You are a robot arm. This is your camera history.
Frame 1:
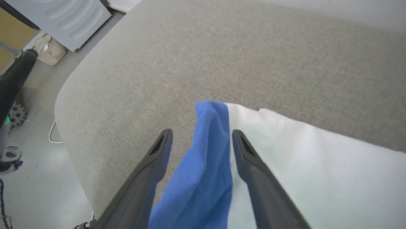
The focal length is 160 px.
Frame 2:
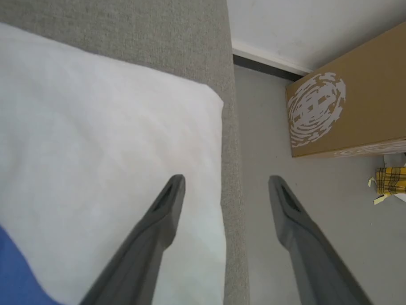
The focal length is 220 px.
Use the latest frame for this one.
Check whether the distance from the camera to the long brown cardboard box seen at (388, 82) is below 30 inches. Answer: Yep
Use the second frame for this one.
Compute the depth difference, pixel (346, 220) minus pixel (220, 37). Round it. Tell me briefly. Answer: Close to 18 inches.
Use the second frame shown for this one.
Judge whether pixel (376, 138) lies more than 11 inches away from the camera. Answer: Yep
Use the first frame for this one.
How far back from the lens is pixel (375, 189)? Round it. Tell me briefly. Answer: Its depth is about 4 inches.
